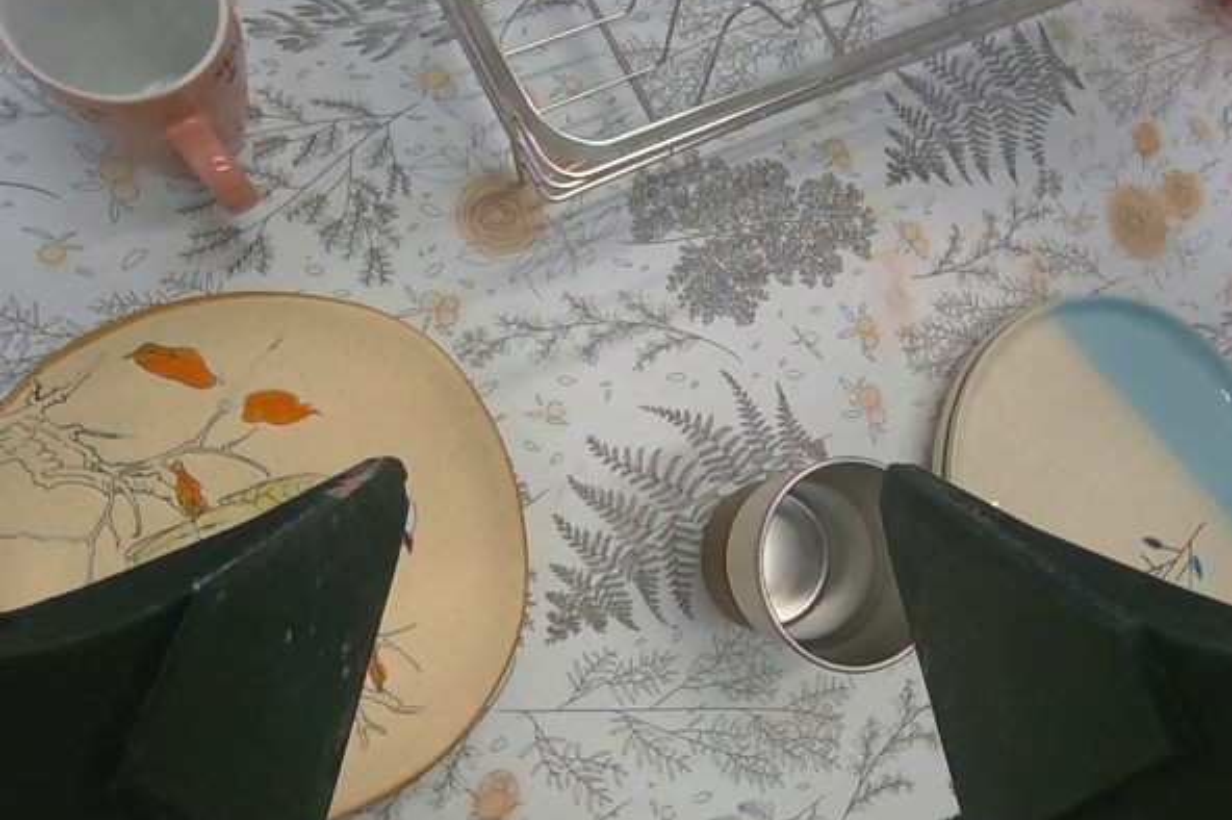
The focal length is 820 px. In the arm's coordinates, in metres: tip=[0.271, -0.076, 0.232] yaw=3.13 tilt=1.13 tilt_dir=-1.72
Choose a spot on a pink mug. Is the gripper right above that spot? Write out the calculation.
Pink mug: pixel (117, 17)
Where the gripper would land: (518, 527)
Offset right in the picture: about -0.159 m
Offset up in the picture: about 0.182 m
Picture right, in the arm's axes = (cos(yaw), sin(yaw)) = (cos(3.13), sin(3.13)) = (-1.000, 0.012)
Picture up, in the arm's axes = (-sin(yaw), cos(yaw)) = (-0.012, -1.000)
Move = offset right * picture right + offset up * picture up = -0.159 * (-1.000, 0.012) + 0.182 * (-0.012, -1.000) = (0.157, -0.184) m
New position = tip + move = (0.271, -0.076) + (0.157, -0.184) = (0.428, -0.260) m
Distance to move = sqrt(0.157^2 + (-0.184)^2) = 0.242 m
Lined up (within 0.02 m)? 0.242 >= 0.02, so no
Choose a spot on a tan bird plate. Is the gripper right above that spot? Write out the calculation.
Tan bird plate: pixel (192, 415)
Where the gripper would land: (518, 527)
Offset right in the picture: about -0.125 m
Offset up in the picture: about 0.041 m
Picture right, in the arm's axes = (cos(yaw), sin(yaw)) = (cos(3.13), sin(3.13)) = (-1.000, 0.012)
Picture up, in the arm's axes = (-sin(yaw), cos(yaw)) = (-0.012, -1.000)
Move = offset right * picture right + offset up * picture up = -0.125 * (-1.000, 0.012) + 0.041 * (-0.012, -1.000) = (0.125, -0.043) m
New position = tip + move = (0.271, -0.076) + (0.125, -0.043) = (0.396, -0.119) m
Distance to move = sqrt(0.125^2 + (-0.043)^2) = 0.132 m
Lined up (within 0.02 m)? 0.132 >= 0.02, so no
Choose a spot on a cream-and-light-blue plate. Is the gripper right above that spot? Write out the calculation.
Cream-and-light-blue plate: pixel (1097, 419)
Where the gripper would land: (518, 527)
Offset right in the picture: about 0.297 m
Offset up in the picture: about 0.059 m
Picture right, in the arm's axes = (cos(yaw), sin(yaw)) = (cos(3.13), sin(3.13)) = (-1.000, 0.012)
Picture up, in the arm's axes = (-sin(yaw), cos(yaw)) = (-0.012, -1.000)
Move = offset right * picture right + offset up * picture up = 0.297 * (-1.000, 0.012) + 0.059 * (-0.012, -1.000) = (-0.298, -0.055) m
New position = tip + move = (0.271, -0.076) + (-0.298, -0.055) = (-0.027, -0.131) m
Distance to move = sqrt((-0.298)^2 + (-0.055)^2) = 0.303 m
Lined up (within 0.02 m)? 0.303 >= 0.02, so no
